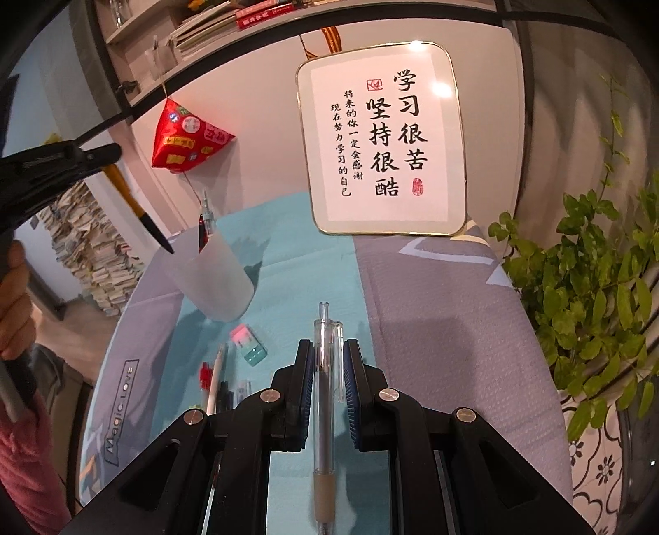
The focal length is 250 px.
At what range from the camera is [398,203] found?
277 mm

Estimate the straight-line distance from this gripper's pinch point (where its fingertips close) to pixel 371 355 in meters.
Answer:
0.091

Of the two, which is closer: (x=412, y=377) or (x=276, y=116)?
(x=412, y=377)

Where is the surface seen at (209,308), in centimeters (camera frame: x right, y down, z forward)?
(-13.2, 3.1, 25.9)

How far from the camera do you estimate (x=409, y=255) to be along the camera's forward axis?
269 millimetres

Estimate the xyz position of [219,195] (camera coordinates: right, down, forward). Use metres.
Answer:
(-0.310, -0.246, 0.652)

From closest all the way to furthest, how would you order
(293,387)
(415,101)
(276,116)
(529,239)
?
(293,387) → (415,101) → (276,116) → (529,239)

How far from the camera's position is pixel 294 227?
365 millimetres

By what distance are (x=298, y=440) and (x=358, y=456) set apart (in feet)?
0.396

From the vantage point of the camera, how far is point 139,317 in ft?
1.089

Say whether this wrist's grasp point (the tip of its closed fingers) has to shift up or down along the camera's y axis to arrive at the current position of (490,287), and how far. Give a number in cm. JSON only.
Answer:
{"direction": "up", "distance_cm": 3.0}

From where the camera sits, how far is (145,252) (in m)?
0.726

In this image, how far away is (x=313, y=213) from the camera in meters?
0.324

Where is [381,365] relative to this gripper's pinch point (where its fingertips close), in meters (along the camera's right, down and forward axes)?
(0.043, 0.033, 0.070)

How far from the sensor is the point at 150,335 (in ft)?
0.976

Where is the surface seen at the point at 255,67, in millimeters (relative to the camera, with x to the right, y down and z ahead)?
(-159, -473, 397)

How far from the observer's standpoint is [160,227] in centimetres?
64.8

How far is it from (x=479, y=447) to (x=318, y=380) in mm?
80

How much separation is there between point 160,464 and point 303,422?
48 millimetres

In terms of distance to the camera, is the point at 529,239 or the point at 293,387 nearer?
the point at 293,387

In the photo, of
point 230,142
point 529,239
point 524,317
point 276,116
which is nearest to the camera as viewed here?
point 524,317

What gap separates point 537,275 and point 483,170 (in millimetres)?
353

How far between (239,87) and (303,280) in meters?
0.496

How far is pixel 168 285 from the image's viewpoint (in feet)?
1.187

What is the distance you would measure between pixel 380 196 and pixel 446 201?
0.077 metres

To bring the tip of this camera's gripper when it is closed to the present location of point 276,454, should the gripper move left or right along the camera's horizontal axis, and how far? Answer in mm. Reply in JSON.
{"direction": "left", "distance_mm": 42}

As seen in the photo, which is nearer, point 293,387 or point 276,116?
point 293,387
